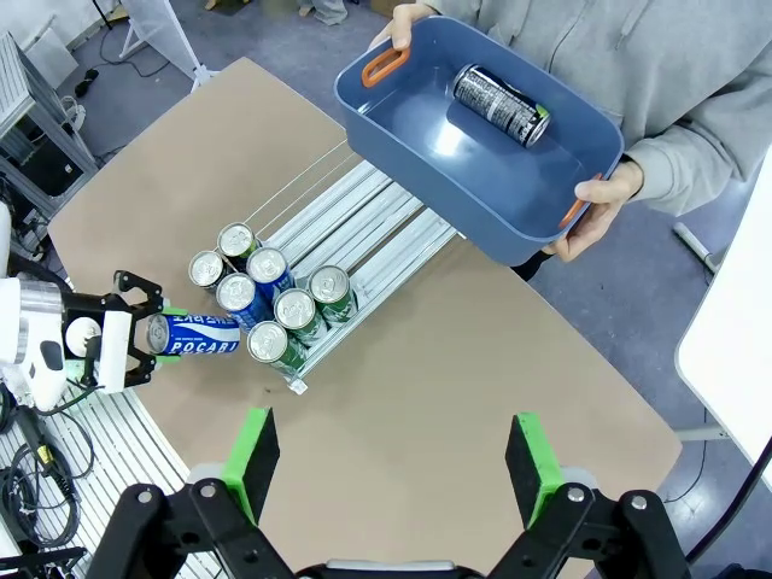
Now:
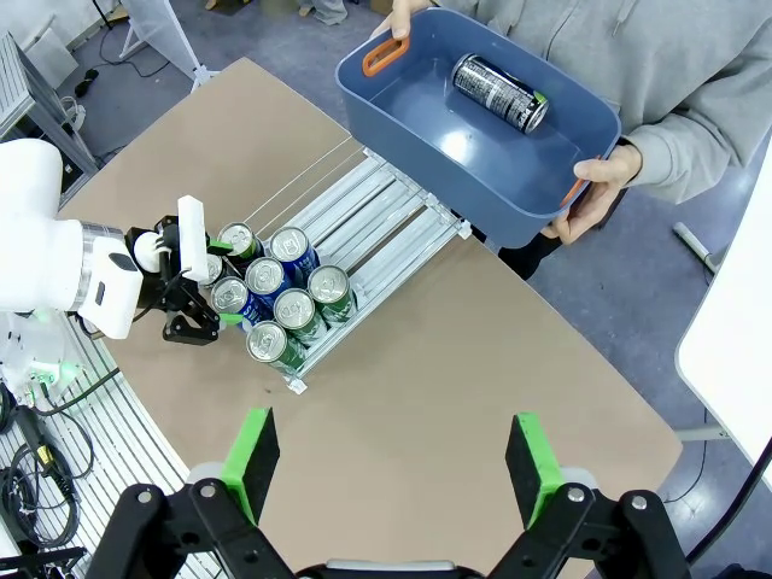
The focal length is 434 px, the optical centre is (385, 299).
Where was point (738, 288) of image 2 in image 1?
[738, 289]
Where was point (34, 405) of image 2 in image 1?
[34, 405]
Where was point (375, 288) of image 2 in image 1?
[376, 288]
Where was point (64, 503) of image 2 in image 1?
[64, 503]
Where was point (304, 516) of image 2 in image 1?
[304, 516]
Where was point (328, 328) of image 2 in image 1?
[329, 328]
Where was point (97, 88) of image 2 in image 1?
[97, 88]
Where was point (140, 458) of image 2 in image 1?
[140, 458]
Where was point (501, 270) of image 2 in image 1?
[501, 270]
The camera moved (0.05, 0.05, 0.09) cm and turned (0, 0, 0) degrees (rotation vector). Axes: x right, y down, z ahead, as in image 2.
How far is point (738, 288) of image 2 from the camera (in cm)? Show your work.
Match in image 1: (738, 289)
Lens distortion: too large to triangulate
Depth by eye ≈ 67.1 cm
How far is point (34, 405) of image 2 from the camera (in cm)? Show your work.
Match in image 1: (34, 405)
Lens distortion: too large to triangulate
Depth by eye ≈ 71.5 cm
